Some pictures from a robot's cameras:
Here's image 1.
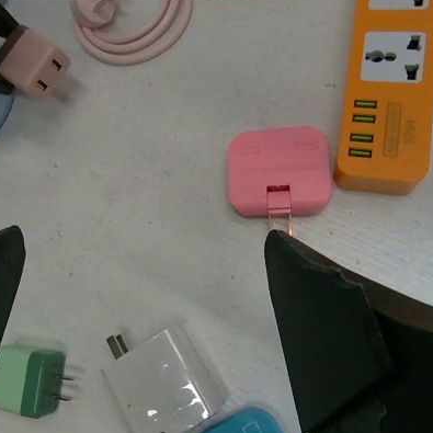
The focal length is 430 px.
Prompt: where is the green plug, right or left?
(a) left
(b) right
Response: a

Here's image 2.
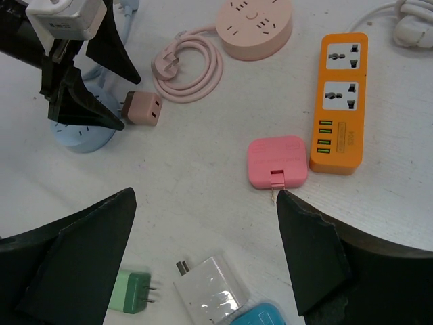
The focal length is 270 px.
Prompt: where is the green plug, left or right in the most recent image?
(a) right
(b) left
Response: b

